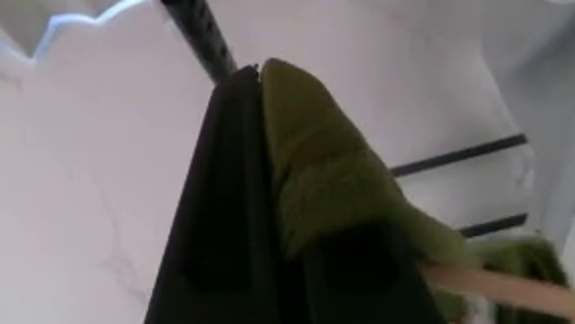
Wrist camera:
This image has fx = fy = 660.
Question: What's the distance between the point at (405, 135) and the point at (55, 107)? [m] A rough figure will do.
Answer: Approx. 0.82 meters.

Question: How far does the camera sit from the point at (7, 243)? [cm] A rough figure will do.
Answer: Approx. 138 centimeters.

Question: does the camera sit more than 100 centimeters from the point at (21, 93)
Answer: Yes.

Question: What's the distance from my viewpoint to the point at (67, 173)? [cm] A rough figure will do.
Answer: Approx. 143 centimeters.

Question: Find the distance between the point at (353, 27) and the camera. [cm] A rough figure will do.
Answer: Approx. 144 centimeters.

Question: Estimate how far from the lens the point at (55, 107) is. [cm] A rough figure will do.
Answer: Approx. 151 centimeters.

